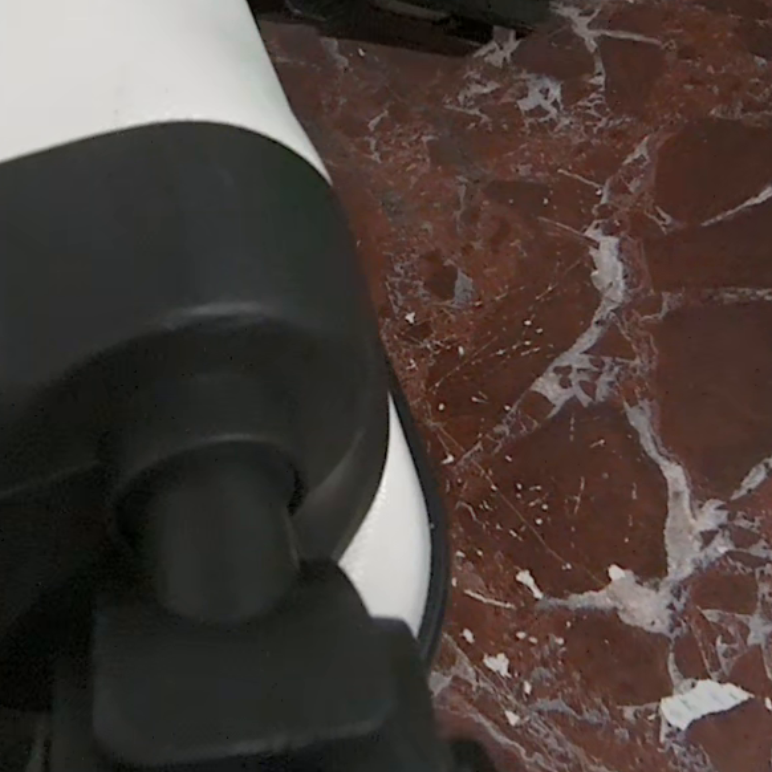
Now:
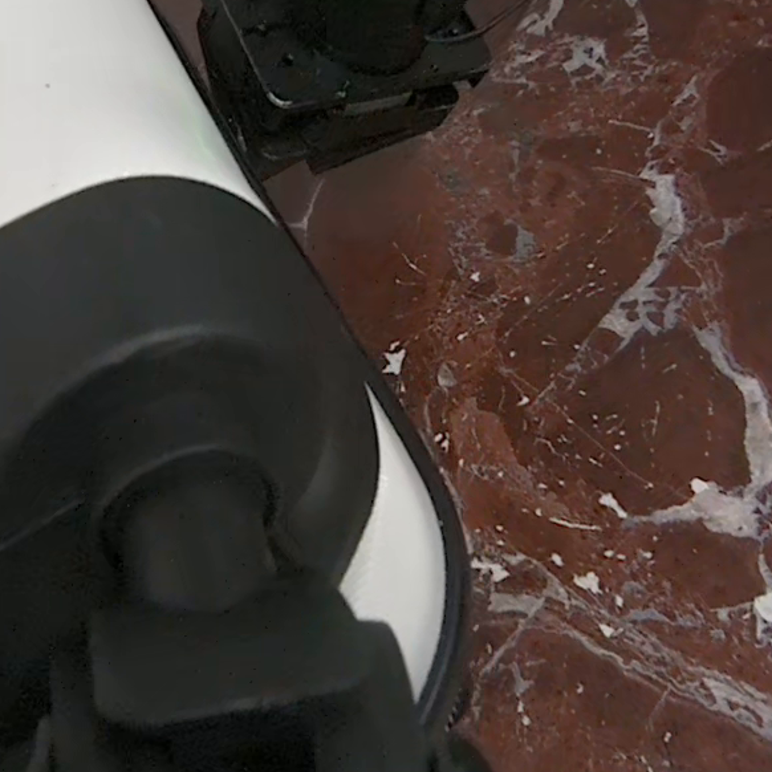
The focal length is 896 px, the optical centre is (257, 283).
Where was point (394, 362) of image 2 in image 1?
hidden
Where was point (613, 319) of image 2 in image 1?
[545, 383]
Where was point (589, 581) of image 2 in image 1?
[499, 663]
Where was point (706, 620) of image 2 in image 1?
[611, 717]
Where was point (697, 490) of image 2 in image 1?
[613, 577]
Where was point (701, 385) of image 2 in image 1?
[626, 466]
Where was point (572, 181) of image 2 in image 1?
[516, 228]
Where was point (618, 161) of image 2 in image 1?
[565, 214]
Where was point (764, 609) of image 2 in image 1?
[670, 712]
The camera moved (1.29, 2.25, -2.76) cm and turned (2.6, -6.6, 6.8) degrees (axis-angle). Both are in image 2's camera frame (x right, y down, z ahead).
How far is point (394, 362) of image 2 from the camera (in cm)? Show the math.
In image 1: hidden, so can't triangulate
Estimated depth: about 37.6 cm
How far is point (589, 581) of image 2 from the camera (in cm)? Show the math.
In image 1: (499, 663)
Lens distortion: small, but non-square pixels can throw off triangulation
Estimated depth: about 30.2 cm
